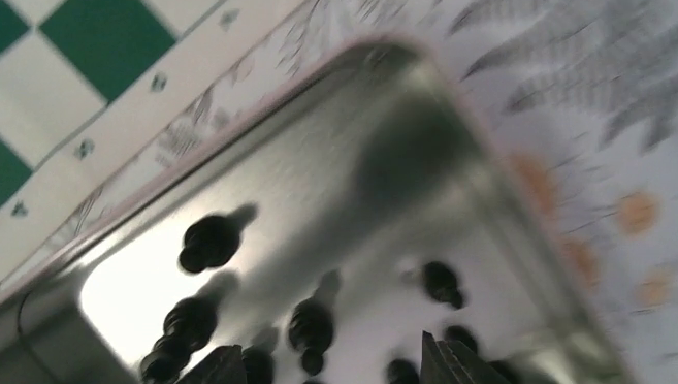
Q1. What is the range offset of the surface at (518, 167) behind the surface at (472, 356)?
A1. 10.5 centimeters

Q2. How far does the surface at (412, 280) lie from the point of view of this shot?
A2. 18.3 centimeters

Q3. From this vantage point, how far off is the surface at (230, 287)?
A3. 17.8 centimeters

